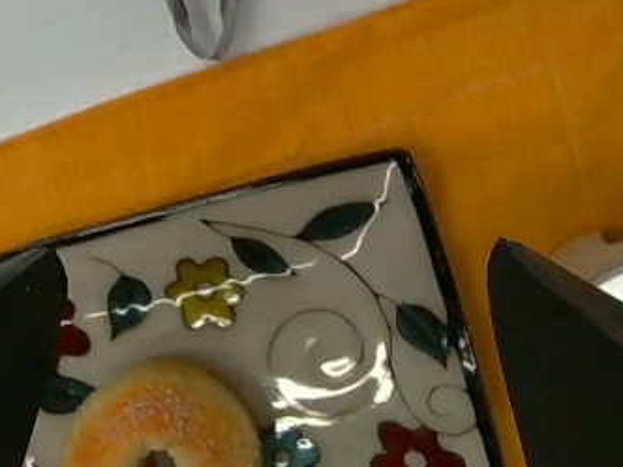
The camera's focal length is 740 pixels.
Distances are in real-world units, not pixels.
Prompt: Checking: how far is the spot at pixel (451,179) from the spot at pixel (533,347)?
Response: 18.1 centimetres

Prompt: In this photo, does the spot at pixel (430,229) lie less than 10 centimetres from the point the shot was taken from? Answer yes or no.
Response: No

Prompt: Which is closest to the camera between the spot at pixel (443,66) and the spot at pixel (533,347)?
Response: The spot at pixel (533,347)

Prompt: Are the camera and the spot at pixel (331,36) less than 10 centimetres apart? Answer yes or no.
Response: No

